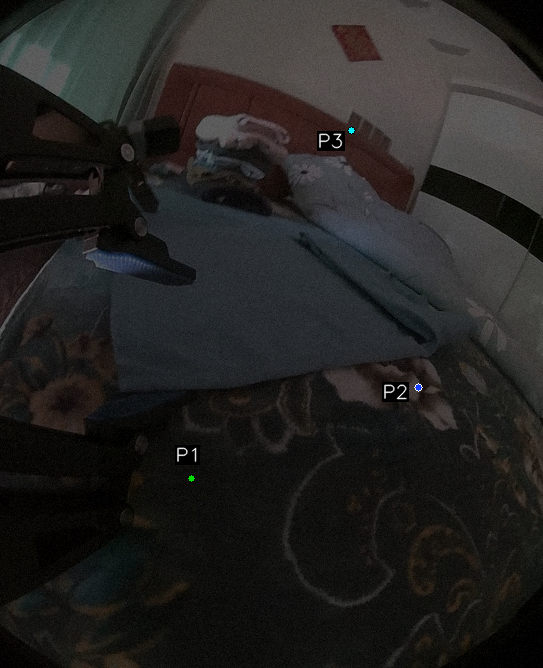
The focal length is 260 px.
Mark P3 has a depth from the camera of 42.9 inches.
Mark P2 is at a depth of 7.2 inches.
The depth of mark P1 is 3.3 inches.
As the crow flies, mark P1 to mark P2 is 7.5 inches.
